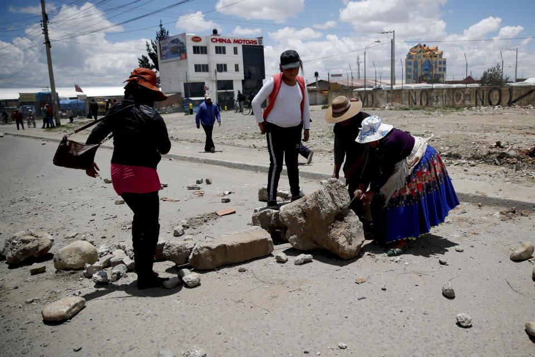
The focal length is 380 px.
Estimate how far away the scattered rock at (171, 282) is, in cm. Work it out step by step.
Edges: (164, 287), (179, 278)
Actual size ≈ 14.1 cm
Size in the image = √((179 - 164)² + (287 - 278)²) = 17 px
Distance from the camera = focal length · actual size / size in the image = 380 · 14.1 / 17 = 315.2 cm
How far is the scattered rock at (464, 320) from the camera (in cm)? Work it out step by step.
Edges: (456, 320), (472, 320)
Actual size ≈ 10.0 cm
Size in the image = 472 - 456 = 16 px
Distance from the camera = focal length · actual size / size in the image = 380 · 10.0 / 16 = 237.5 cm
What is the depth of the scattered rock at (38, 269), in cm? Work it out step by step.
Edges: (29, 270), (46, 267)
Actual size ≈ 16.1 cm
Size in the image = √((46 - 29)² + (270 - 267)²) = 17 px
Distance from the camera = focal length · actual size / size in the image = 380 · 16.1 / 17 = 359.9 cm
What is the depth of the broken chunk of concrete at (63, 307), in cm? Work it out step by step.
Edges: (42, 316), (85, 302)
Actual size ≈ 32.7 cm
Size in the image = √((85 - 42)² + (316 - 302)²) = 45 px
Distance from the camera = focal length · actual size / size in the image = 380 · 32.7 / 45 = 276.1 cm
